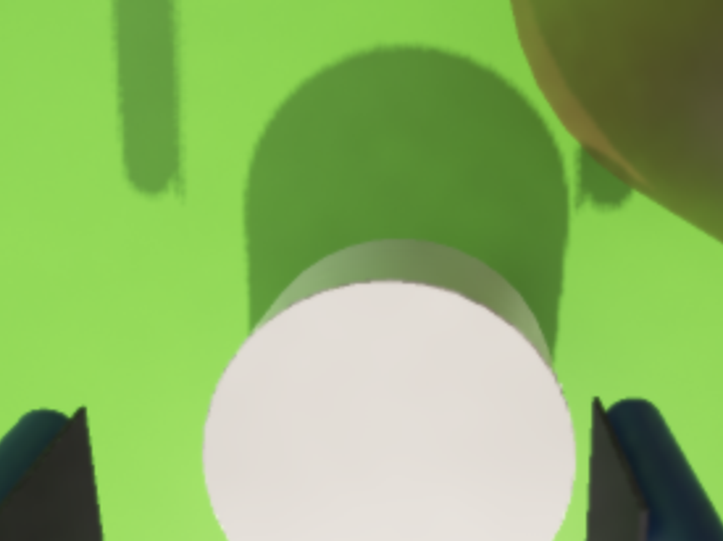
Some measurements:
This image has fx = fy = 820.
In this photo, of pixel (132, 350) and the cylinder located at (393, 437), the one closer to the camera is the cylinder located at (393, 437).
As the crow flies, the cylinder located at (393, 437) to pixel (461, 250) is 3.6 cm.
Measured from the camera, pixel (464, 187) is 13.2 cm away.
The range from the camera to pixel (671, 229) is 12.9 cm.
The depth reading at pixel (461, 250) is 13.4 cm.
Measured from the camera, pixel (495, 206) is 13.2 cm away.
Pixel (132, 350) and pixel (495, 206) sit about 6.6 cm from each other.
